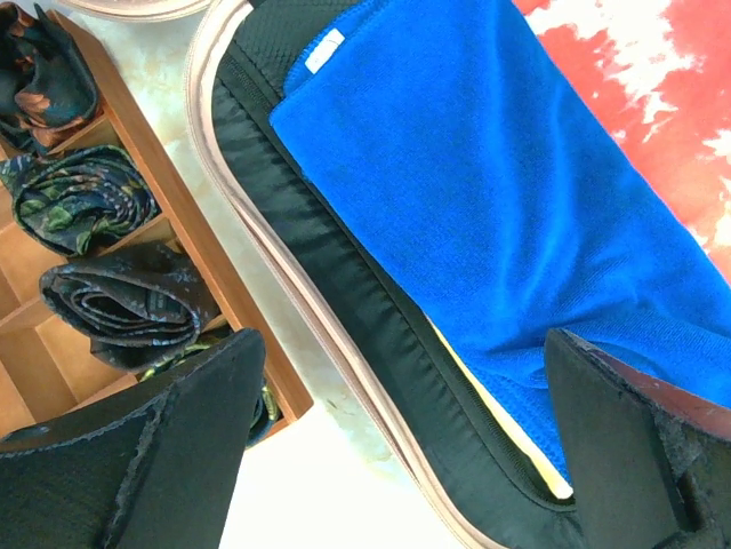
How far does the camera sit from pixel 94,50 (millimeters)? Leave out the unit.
394
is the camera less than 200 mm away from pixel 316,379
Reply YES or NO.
NO
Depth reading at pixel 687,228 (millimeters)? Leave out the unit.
268
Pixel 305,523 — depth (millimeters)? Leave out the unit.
393
